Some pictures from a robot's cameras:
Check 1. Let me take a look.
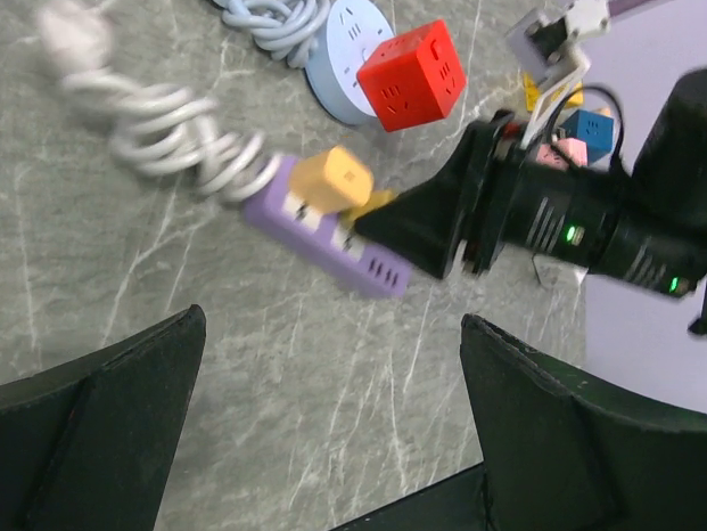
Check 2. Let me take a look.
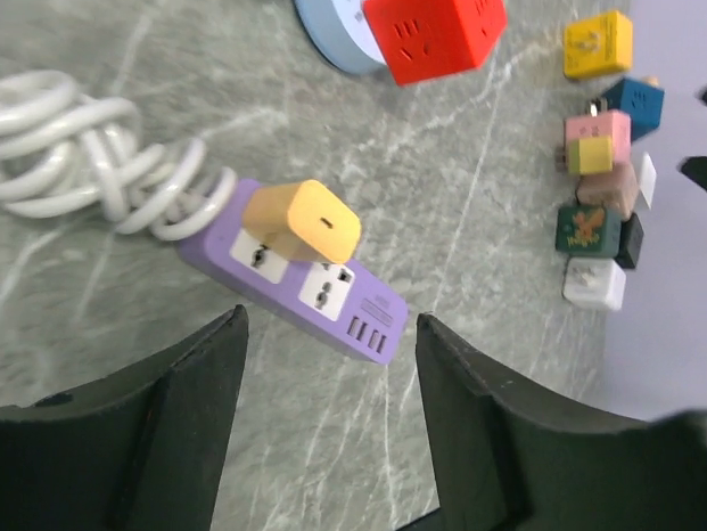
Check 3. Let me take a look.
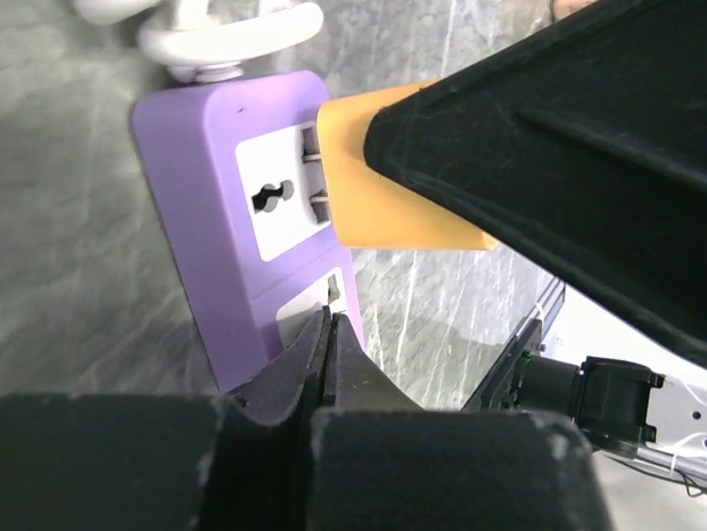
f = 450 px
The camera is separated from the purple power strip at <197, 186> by 0.113 m.
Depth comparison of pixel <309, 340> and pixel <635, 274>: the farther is pixel <309, 340>.
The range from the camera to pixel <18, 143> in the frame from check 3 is 0.101 m.
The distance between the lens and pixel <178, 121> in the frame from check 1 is 0.259 m.
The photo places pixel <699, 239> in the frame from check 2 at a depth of 0.655 m.
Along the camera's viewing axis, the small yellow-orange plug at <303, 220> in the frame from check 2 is 0.201 m out.
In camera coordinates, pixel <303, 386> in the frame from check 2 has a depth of 0.299 m.
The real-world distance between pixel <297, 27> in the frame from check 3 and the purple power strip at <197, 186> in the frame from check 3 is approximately 0.050 m.
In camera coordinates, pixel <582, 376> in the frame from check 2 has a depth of 0.655 m.
